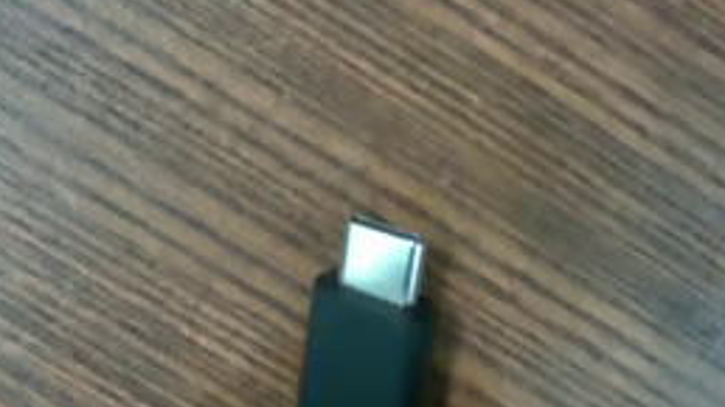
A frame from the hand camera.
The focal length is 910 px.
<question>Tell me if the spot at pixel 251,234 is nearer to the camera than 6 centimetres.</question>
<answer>No</answer>
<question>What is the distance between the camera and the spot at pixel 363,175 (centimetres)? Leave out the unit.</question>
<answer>9</answer>
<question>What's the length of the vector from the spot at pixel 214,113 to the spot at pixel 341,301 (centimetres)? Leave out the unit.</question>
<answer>2</answer>
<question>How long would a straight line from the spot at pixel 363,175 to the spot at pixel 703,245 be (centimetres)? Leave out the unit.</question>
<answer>3</answer>
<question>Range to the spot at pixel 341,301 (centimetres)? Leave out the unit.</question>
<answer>9</answer>
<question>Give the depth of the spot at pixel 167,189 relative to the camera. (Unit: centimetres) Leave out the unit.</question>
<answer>9</answer>
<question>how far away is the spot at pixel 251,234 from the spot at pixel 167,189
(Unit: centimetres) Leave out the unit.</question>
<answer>1</answer>
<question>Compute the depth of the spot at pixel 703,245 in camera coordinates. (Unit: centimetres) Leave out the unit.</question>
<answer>9</answer>
